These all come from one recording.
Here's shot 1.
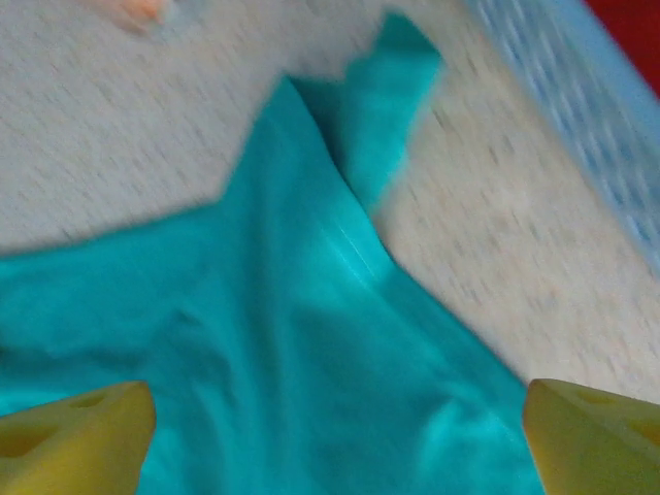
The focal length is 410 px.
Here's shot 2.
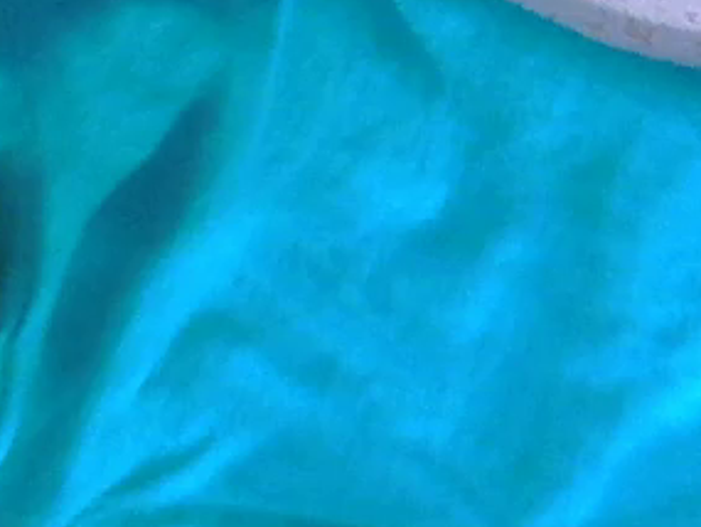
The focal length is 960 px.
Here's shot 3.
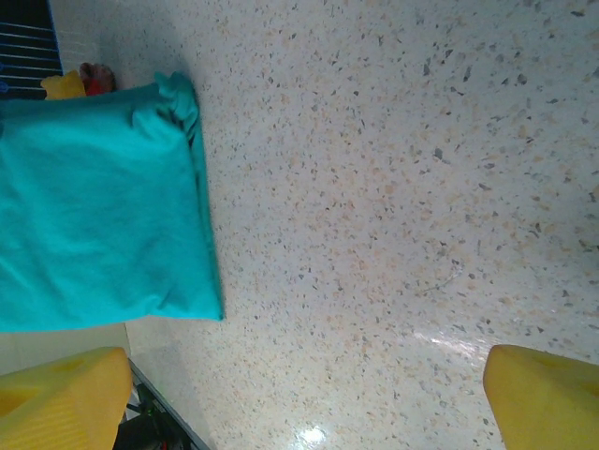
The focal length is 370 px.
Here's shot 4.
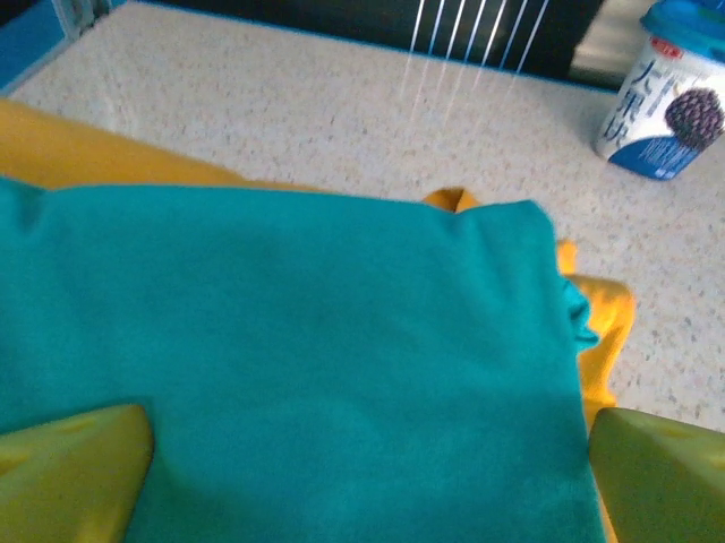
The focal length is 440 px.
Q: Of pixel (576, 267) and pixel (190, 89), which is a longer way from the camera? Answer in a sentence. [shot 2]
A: Of the two, pixel (576, 267) and pixel (190, 89), the farther is pixel (576, 267).
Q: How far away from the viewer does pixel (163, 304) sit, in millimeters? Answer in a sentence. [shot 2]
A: From the lens, pixel (163, 304) is about 137 millimetres away.
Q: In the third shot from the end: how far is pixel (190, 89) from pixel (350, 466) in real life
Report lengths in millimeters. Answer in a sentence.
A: Pixel (350, 466) and pixel (190, 89) sit about 63 millimetres from each other.
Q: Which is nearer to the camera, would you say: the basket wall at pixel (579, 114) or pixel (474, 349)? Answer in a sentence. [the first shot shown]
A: Of pixel (474, 349) and the basket wall at pixel (579, 114), the one nearer the lens is the basket wall at pixel (579, 114).
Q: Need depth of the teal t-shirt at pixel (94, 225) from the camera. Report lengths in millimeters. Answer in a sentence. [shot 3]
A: The estimated depth of the teal t-shirt at pixel (94, 225) from the camera is 283 millimetres.
